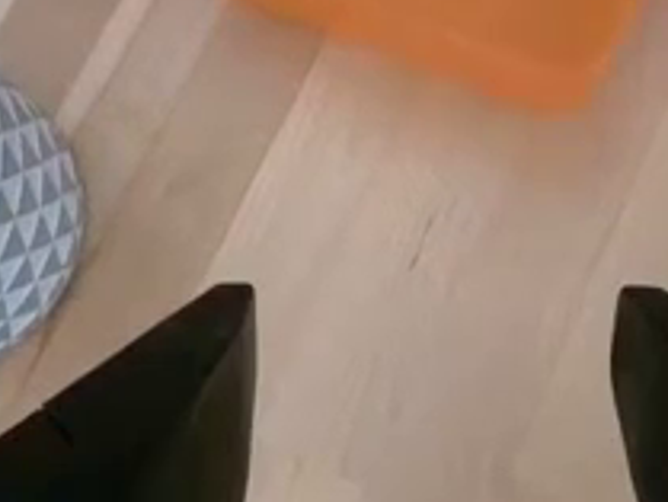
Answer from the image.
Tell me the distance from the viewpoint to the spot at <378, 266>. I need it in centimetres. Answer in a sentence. The spot at <378, 266> sits 41.6 cm from the camera.
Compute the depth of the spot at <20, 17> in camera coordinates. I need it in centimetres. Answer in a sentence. The spot at <20, 17> appears at a camera distance of 46.1 cm.
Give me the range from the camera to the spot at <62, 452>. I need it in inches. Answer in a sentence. Relative to the camera, the spot at <62, 452> sits at a depth of 2.8 in.
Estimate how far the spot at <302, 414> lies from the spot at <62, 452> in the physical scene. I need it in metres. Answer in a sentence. The spot at <302, 414> lies at a distance from the spot at <62, 452> of about 0.340 m.
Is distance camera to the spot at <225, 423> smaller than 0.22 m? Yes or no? Yes.
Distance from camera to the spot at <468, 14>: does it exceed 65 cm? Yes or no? No.
